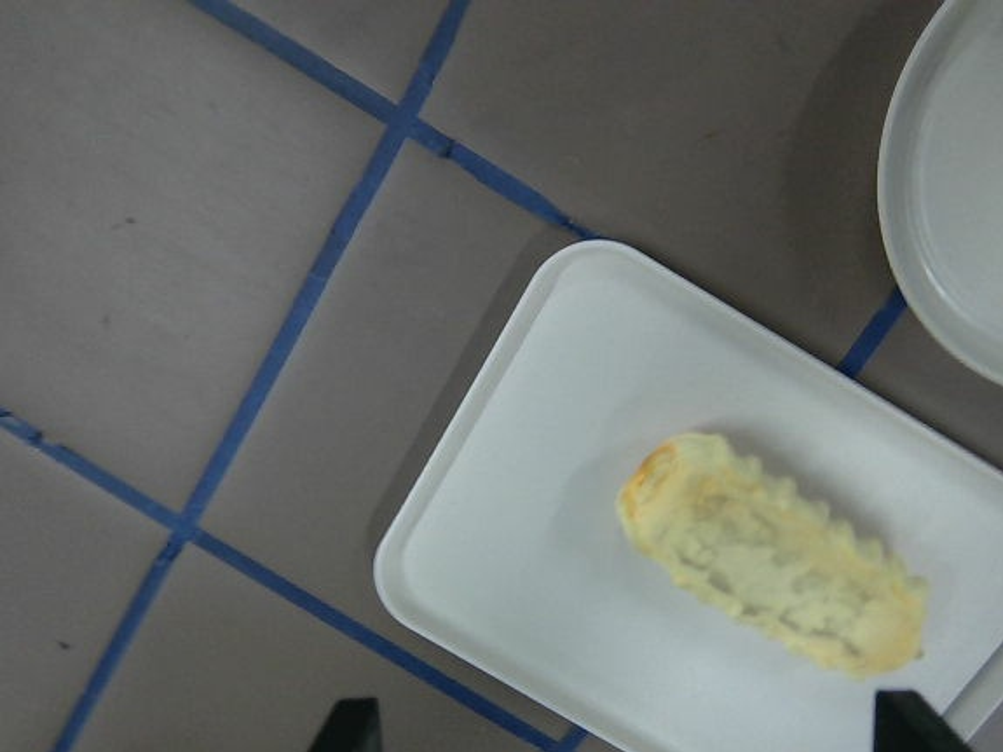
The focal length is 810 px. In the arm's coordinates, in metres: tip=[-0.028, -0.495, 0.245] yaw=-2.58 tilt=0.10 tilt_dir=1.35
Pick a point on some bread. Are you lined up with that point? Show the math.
Bread: pixel (757, 550)
Spot straight below the gripper: (621, 446)
Offset right in the picture ≈ 0.060 m
Offset up in the picture ≈ -0.038 m
Picture right, in the arm's axes = (cos(yaw), sin(yaw)) = (cos(-2.58), sin(-2.58)) = (-0.846, -0.533)
Picture up, in the arm's axes = (-sin(yaw), cos(yaw)) = (0.533, -0.846)
Move = offset right × picture right + offset up × picture up = 0.060 × (-0.846, -0.533) + (-0.038) × (0.533, -0.846) = (-0.071, 0.000) m
Goal = tip + move = (-0.028, -0.495) + (-0.071, 0.000) = (-0.099, -0.495) m
Length of the move = √((-0.071)² + 0.000²) = 0.071 m
Lined up (within 0.02 m)? 0.071 ≥ 0.02, so no
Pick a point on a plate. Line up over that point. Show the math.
Plate: pixel (506, 559)
Spot straight below the gripper: (621, 446)
Offset right in the picture ≈ -0.059 m
Offset up in the picture ≈ -0.060 m
Picture right, in the arm's axes = (cos(yaw), sin(yaw)) = (cos(-2.58), sin(-2.58)) = (-0.846, -0.533)
Picture up, in the arm's axes = (-sin(yaw), cos(yaw)) = (0.533, -0.846)
Move = offset right × picture right + offset up × picture up = -0.059 × (-0.846, -0.533) + (-0.060) × (0.533, -0.846) = (0.018, 0.082) m
Goal = tip + move = (-0.028, -0.495) + (0.018, 0.082) = (-0.010, -0.413) m
Length of the move = √(0.018² + 0.082²) = 0.084 m
Already lined up (within 0.02 m)? 0.084 ≥ 0.02, so no
